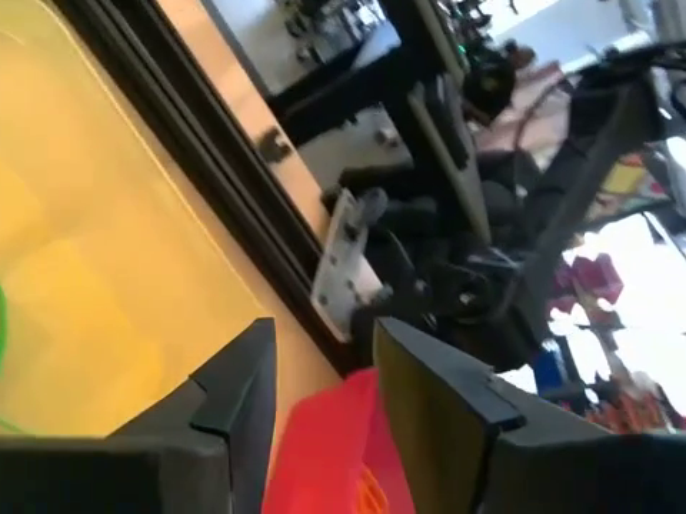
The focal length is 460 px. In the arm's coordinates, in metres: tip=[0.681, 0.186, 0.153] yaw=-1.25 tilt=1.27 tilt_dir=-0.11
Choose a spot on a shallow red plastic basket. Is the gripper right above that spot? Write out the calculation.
Shallow red plastic basket: at (337, 470)
Where the gripper would land: (12, 455)
Gap right in the picture ≈ 0.147 m
Gap up in the picture ≈ 0.018 m (measured in the arm's xy plane; from this camera angle, the point appears below the landing spot)
Picture right, in the arm's axes = (cos(yaw), sin(yaw)) = (cos(-1.25), sin(-1.25)) = (0.315, -0.949)
Picture up, in the arm's axes = (-sin(yaw), cos(yaw)) = (0.949, 0.315)
Move = gap right · picture right + gap up · picture up = 0.147 · (0.315, -0.949) + 0.018 · (0.949, 0.315) = (0.063, -0.134) m
Goal = tip + move = (0.681, 0.186) + (0.063, -0.134) = (0.744, 0.052) m
Length of the move = √(0.063² + (-0.134)²) = 0.148 m
Lined up (within 0.02 m)? 0.148 ≥ 0.02, so no
